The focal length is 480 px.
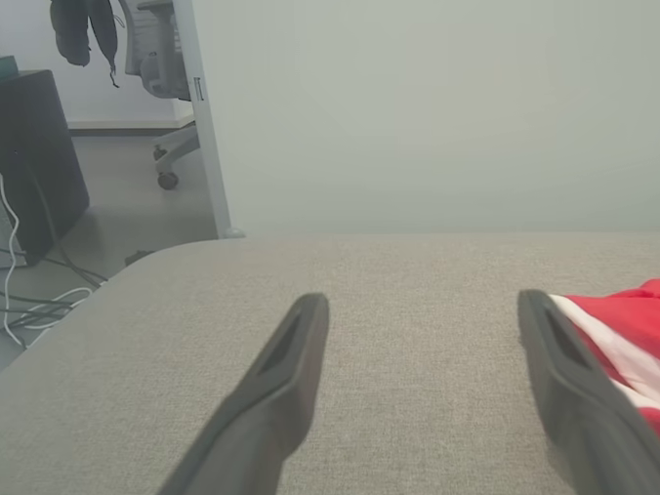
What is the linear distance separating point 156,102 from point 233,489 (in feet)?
10.416

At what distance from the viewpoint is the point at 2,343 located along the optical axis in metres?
1.155

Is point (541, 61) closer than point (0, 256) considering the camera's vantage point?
Yes

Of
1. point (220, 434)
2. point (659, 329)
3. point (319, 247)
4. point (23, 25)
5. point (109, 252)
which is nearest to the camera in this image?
point (220, 434)

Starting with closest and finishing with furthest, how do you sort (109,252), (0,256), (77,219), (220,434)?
(220,434), (0,256), (109,252), (77,219)

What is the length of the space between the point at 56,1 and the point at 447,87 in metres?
1.850

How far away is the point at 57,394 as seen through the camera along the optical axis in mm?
362

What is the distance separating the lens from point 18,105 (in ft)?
4.925

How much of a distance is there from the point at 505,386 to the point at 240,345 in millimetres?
196

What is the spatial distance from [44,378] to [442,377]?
0.944ft

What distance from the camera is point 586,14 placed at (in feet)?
2.238

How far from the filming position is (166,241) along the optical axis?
1.640 m

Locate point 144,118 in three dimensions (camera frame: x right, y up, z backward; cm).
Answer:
(-104.2, 73.6, -305.8)

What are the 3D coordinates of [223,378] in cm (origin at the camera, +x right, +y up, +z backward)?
(-7.0, -8.9, -34.2)

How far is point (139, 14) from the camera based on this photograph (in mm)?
1914

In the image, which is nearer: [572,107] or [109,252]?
[572,107]

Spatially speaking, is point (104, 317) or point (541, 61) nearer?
point (104, 317)

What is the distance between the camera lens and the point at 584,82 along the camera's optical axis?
722 mm

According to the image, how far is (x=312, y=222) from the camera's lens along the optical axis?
0.922 m

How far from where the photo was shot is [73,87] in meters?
3.059

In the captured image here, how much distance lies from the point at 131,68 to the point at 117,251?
0.842 metres

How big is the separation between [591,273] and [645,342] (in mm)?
197

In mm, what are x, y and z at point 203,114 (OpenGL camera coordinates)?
(-203, 219, -868)
